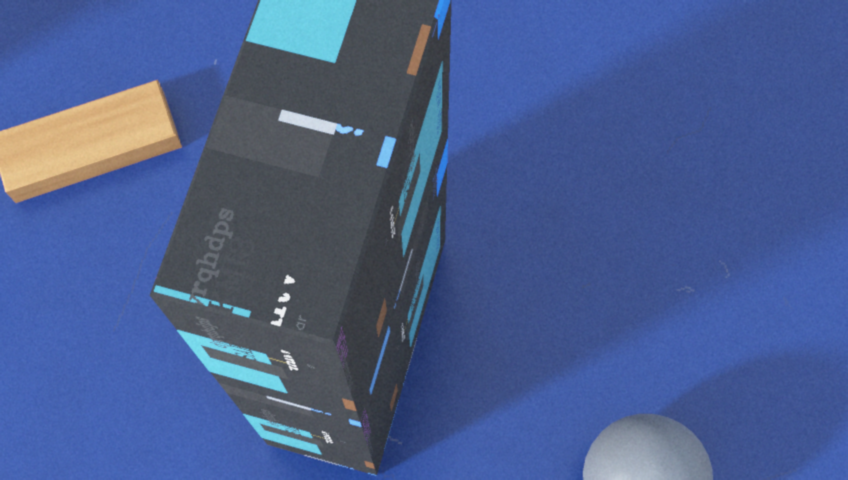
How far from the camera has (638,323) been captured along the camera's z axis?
16.31 inches

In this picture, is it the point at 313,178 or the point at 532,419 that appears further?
the point at 532,419

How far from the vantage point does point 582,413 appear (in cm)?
40.4

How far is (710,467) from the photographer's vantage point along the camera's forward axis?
0.370 m

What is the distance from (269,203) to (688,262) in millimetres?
219

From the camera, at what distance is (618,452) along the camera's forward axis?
36.5 centimetres

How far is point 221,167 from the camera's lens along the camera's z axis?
9.55 inches

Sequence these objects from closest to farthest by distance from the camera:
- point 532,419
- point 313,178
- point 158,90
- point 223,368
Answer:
point 313,178, point 223,368, point 532,419, point 158,90

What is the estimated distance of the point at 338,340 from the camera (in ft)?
0.763

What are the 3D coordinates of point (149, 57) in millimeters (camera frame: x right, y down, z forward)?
(-101, -67, 449)

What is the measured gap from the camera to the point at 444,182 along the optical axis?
36.4 cm

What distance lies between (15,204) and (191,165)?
0.208ft

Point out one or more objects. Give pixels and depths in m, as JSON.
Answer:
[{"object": "block", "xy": [86, 141], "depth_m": 0.425}]

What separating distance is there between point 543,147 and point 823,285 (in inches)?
4.25

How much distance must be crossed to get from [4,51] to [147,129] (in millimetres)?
70

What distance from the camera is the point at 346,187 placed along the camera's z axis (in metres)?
0.241

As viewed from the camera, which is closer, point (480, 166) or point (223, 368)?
point (223, 368)

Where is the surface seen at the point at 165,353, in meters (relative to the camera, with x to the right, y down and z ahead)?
(-0.088, 0.039, 0.412)
